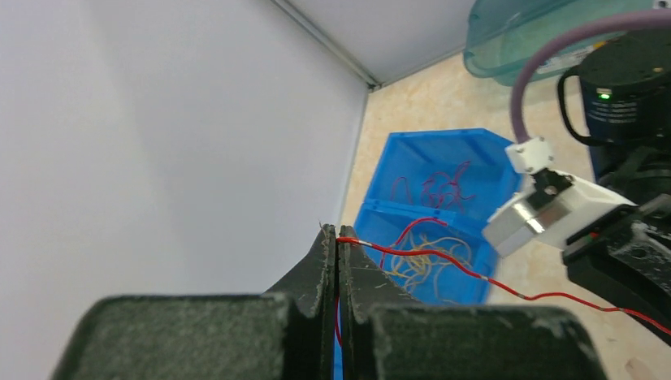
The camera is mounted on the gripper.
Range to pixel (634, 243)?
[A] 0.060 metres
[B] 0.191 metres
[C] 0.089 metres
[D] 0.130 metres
B
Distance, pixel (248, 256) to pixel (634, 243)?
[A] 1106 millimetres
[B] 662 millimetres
B
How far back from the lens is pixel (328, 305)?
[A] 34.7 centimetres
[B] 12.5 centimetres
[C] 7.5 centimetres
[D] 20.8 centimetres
C
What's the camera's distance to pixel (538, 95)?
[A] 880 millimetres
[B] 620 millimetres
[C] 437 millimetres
B
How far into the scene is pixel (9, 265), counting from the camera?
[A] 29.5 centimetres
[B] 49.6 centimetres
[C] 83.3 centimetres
B
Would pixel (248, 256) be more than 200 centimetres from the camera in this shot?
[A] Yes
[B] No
B
